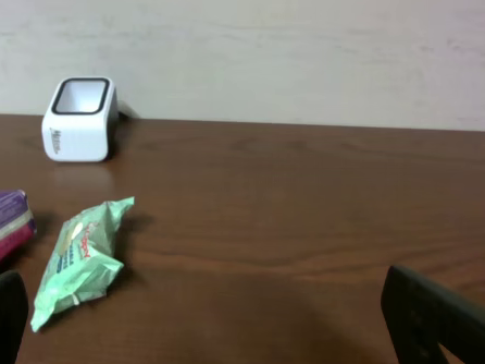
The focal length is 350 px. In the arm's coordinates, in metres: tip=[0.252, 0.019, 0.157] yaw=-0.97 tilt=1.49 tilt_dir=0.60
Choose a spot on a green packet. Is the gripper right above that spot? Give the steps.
Green packet: at (83, 268)
Where the gripper would land: below the picture
Error right in the picture ≈ -0.089 m
Error up in the picture ≈ 0.128 m
Picture right, in the arm's axes = (cos(yaw), sin(yaw)) = (cos(-0.97), sin(-0.97)) = (0.565, -0.825)
Picture up, in the arm's axes = (-sin(yaw), cos(yaw)) = (0.825, 0.565)
Move = error right × picture right + error up × picture up = -0.089 × (0.565, -0.825) + 0.128 × (0.825, 0.565) = (0.055, 0.146) m
Target = tip + move = (0.252, 0.019) + (0.055, 0.146) = (0.307, 0.165) m
Distance to move = √(0.055² + 0.146²) = 0.156 m
Lined up (within 0.02 m)? 0.156 ≥ 0.02, so no
